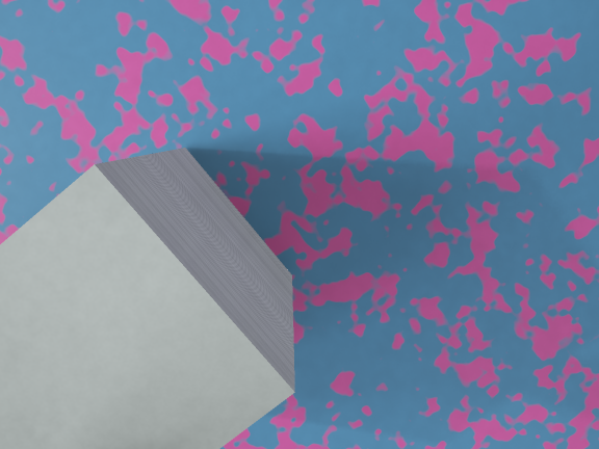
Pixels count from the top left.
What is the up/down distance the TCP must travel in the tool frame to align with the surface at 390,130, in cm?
6.7 up
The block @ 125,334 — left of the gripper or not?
Yes.
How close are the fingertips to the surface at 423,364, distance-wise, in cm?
10.7
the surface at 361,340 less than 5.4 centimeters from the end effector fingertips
No.
